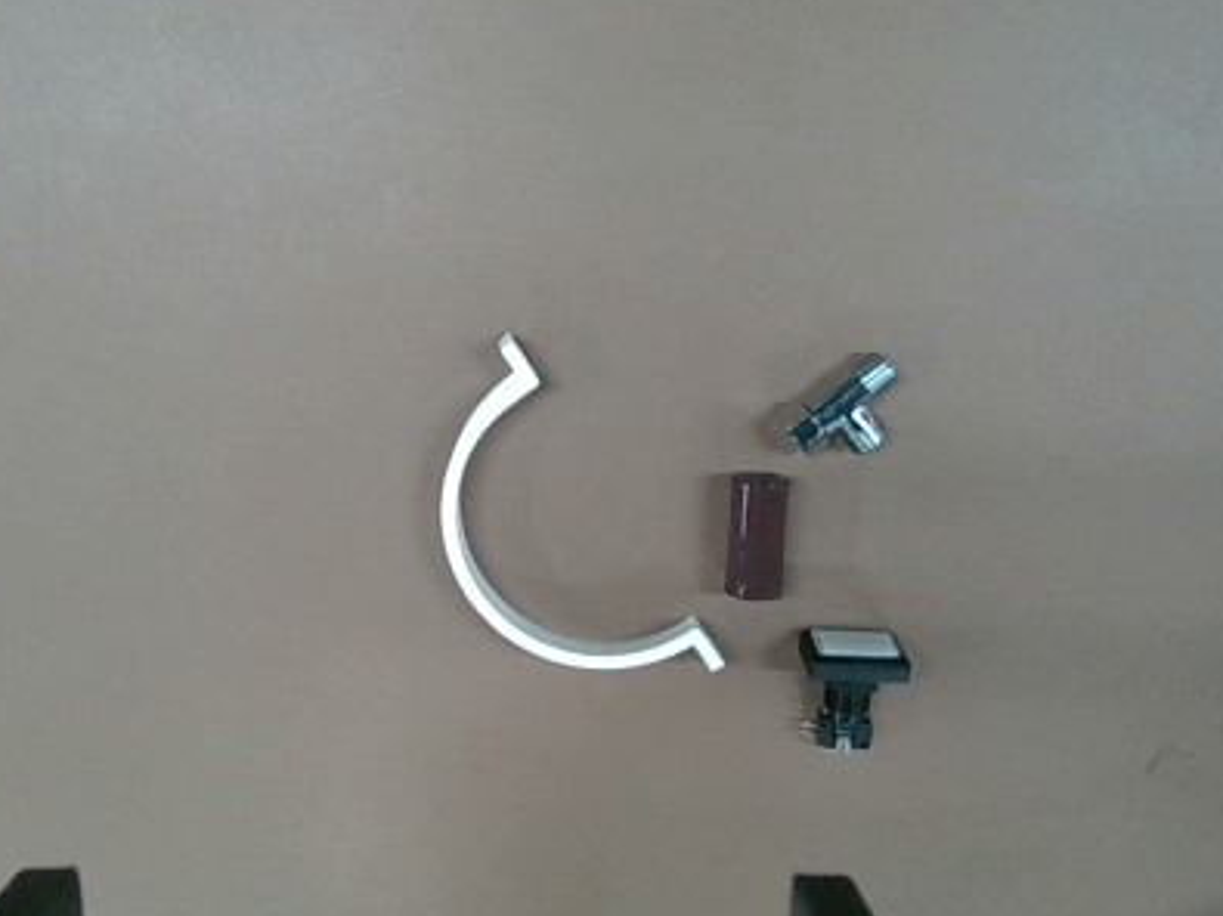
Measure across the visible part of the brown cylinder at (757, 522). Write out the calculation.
Physical size ≈ 6.4 cm
Edge pixels: (752, 599), (761, 472)
Apparent size = √((761 − 752)² + (599 − 472)²) = 127 px
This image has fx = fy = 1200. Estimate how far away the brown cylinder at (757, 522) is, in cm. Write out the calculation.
Depth = focal length × physical size / apparent size = 1200 × 6.4 / 127 = 60.5 cm
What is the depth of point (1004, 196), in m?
0.579
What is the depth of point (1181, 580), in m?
0.615
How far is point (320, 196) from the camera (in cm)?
59.2
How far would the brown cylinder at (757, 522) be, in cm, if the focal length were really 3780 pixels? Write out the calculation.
Depth = focal length × physical size / apparent size = 3780 × 6.4 / 127 = 190.5 cm
